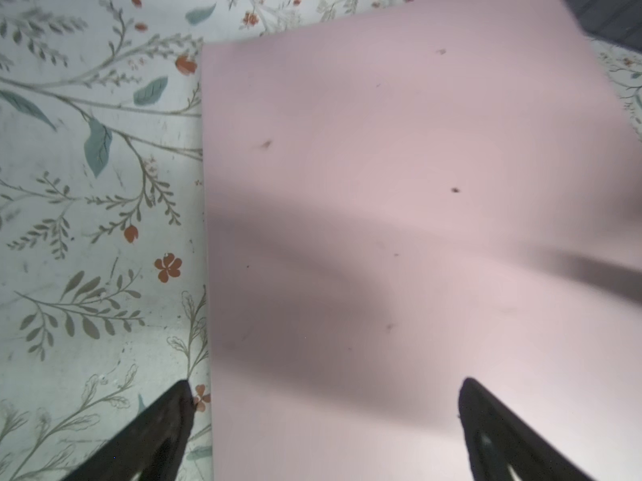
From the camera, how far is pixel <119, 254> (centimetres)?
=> From the lens, pixel <119, 254> is about 17.3 centimetres away.
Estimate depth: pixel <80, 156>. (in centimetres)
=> The estimated depth of pixel <80, 156> from the camera is 18.0 centimetres.
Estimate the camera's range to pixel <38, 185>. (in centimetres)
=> The camera sees pixel <38, 185> at a depth of 17.1 centimetres.
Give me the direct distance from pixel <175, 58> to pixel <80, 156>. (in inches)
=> The estimated distance from pixel <80, 156> to pixel <175, 58> is 3.9 inches.
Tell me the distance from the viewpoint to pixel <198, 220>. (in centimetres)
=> The camera sees pixel <198, 220> at a depth of 18.9 centimetres.
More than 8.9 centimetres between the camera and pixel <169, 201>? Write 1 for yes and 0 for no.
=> 1
